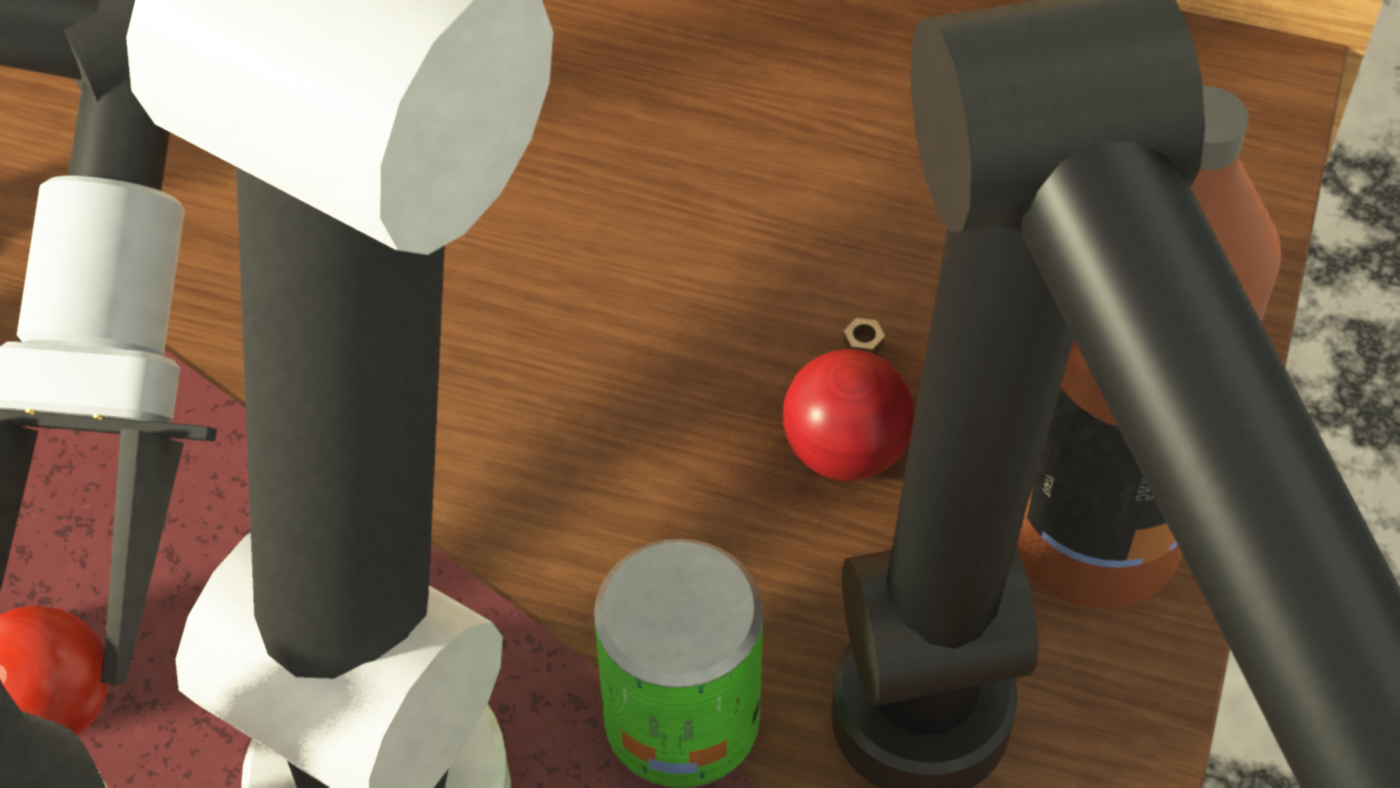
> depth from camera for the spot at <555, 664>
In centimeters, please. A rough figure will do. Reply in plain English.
The camera is 105 cm from the spot at <555, 664>.
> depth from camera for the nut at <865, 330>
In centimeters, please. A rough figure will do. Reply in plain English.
The camera is 116 cm from the nut at <865, 330>.
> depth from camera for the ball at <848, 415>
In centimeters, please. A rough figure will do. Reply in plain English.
The camera is 106 cm from the ball at <848, 415>.
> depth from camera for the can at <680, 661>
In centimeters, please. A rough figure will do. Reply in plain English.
The camera is 93 cm from the can at <680, 661>.
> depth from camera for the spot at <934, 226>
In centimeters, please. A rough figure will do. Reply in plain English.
The camera is 121 cm from the spot at <934, 226>.
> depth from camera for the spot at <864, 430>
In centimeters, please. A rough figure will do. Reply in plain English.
The camera is 106 cm from the spot at <864, 430>.
